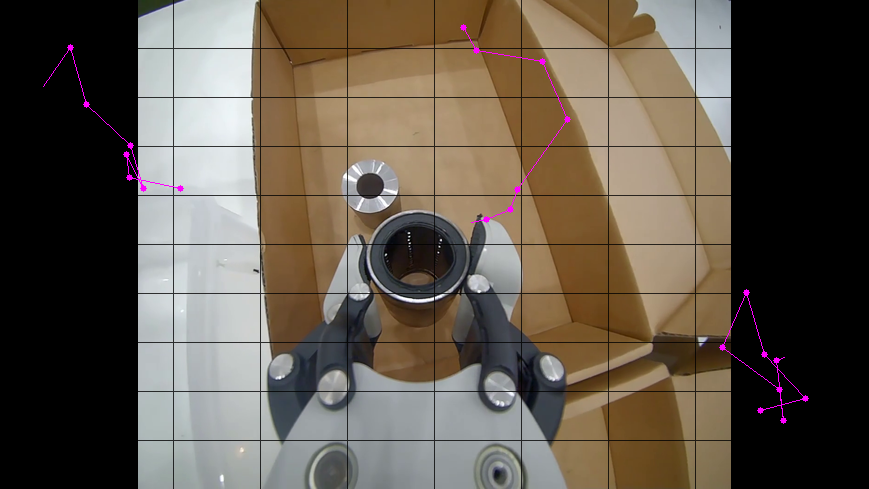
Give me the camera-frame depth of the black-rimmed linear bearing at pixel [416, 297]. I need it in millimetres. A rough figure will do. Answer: 98
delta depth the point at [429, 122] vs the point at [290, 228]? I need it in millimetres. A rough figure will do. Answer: 56
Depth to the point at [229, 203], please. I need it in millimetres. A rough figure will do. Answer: 191
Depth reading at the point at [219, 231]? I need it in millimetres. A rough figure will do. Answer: 185
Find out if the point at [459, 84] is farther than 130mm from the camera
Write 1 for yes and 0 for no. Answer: 1
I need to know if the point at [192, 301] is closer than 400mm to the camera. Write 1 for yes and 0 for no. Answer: 1
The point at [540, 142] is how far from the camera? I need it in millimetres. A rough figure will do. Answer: 179
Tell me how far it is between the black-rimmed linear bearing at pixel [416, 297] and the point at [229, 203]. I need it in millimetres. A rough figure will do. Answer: 203
